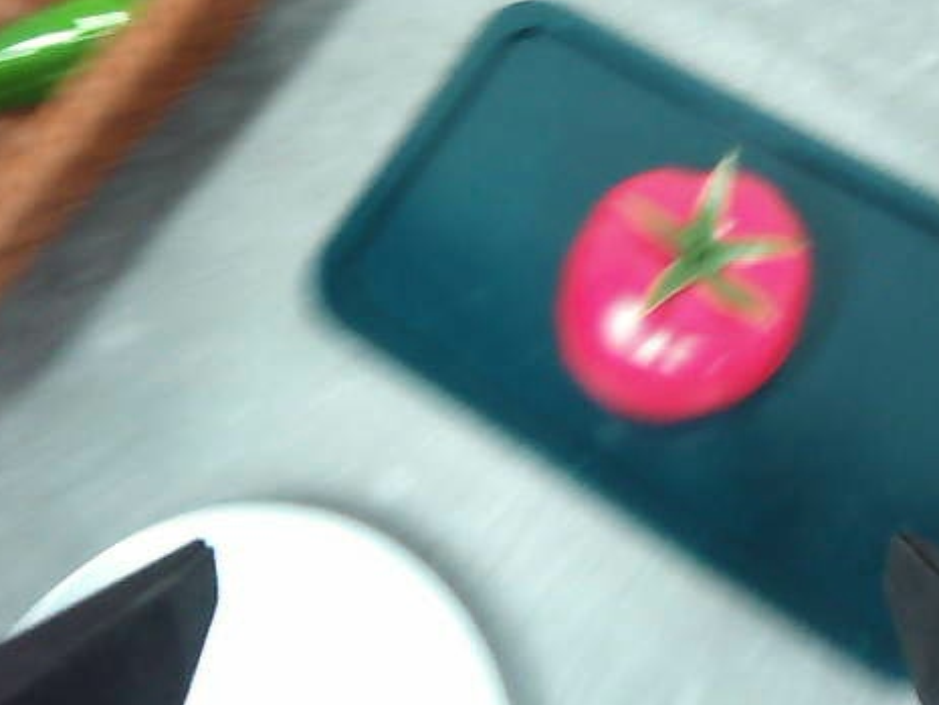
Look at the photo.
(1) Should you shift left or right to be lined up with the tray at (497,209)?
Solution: Left
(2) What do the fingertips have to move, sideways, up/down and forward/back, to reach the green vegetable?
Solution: Left by 202 mm; up by 52 mm; forward by 255 mm
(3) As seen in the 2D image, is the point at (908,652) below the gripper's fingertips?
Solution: Yes
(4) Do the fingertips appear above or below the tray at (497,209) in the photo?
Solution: Below
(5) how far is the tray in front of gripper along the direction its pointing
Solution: Approximately 242 mm
